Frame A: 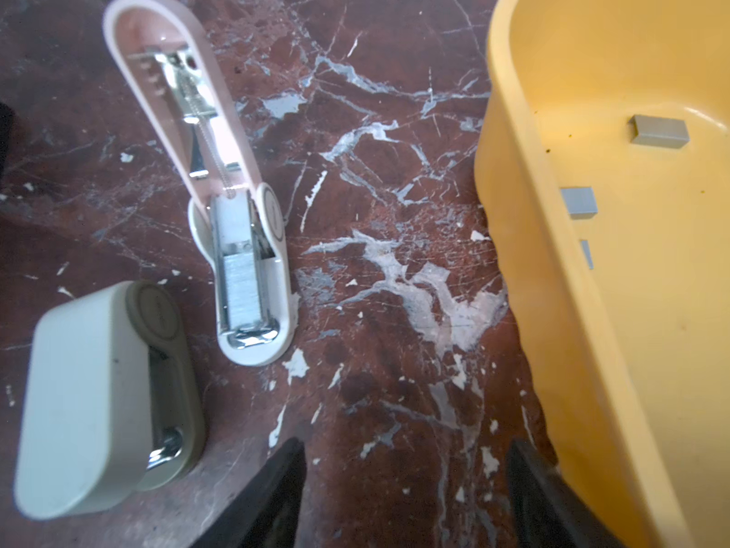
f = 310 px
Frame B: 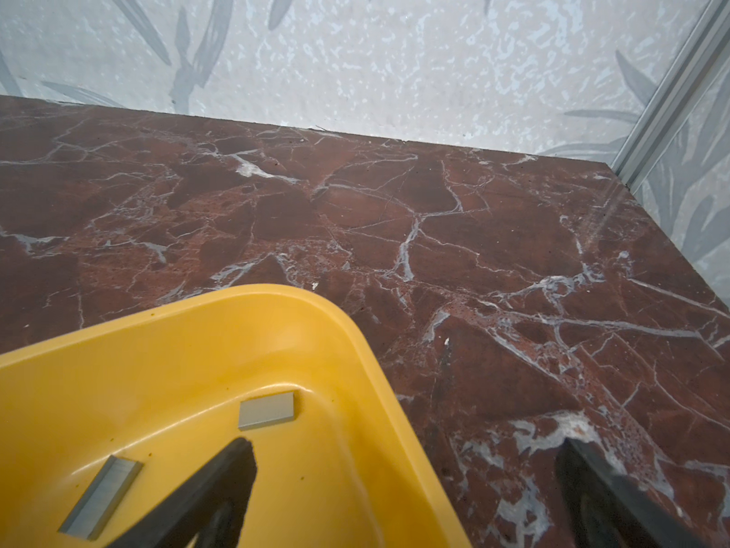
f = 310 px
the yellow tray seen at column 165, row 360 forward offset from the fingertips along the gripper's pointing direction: 4.4 cm
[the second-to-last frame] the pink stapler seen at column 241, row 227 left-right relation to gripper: left
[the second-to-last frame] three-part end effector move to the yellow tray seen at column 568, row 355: 4.7 cm right, 3.1 cm up, 0.4 cm forward
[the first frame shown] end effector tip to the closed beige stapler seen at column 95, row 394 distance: 8.7 cm
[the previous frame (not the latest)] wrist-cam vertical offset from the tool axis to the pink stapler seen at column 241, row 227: 4.9 cm up
